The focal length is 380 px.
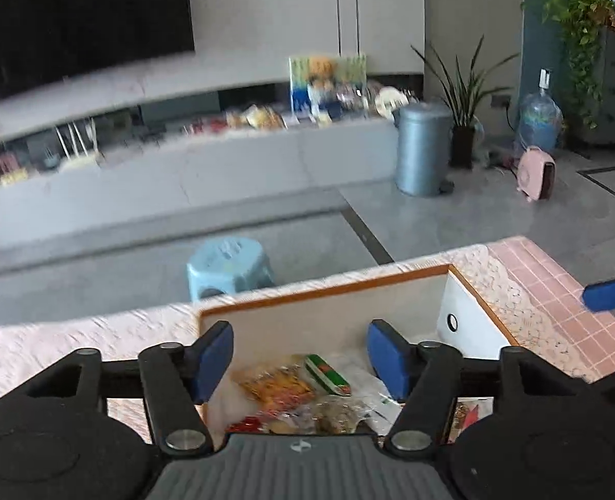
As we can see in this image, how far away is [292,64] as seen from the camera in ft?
5.515

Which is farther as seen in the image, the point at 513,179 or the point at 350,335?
the point at 513,179

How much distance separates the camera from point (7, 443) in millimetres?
47

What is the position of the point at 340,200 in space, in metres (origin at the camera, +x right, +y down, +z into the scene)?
(0.147, -0.217, 1.688)

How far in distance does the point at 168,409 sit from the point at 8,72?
1.937m

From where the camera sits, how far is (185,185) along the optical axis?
5.281 ft

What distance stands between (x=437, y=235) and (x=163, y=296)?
1.035 meters

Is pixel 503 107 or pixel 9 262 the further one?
pixel 503 107

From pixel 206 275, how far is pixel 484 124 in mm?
1988

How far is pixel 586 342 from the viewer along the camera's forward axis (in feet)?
1.428

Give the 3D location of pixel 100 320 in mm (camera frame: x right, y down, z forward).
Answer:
(-321, 112, 525)

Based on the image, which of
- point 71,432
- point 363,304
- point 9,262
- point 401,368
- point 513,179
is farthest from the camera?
point 513,179

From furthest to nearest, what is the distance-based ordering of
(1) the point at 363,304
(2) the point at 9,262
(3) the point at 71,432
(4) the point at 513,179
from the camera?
(4) the point at 513,179
(2) the point at 9,262
(1) the point at 363,304
(3) the point at 71,432

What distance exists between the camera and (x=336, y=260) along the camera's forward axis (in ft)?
4.412

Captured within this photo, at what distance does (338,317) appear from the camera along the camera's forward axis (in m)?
0.426

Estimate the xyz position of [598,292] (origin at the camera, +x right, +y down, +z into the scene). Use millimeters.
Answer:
(164, 26, 170)

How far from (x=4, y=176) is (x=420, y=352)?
6.834 ft

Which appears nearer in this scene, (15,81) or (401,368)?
(401,368)

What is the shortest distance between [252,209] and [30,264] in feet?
3.479

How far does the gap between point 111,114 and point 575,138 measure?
2913mm

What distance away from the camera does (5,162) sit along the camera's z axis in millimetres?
1500

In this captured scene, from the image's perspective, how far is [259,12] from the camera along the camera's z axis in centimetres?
149.9

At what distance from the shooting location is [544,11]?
1.683m
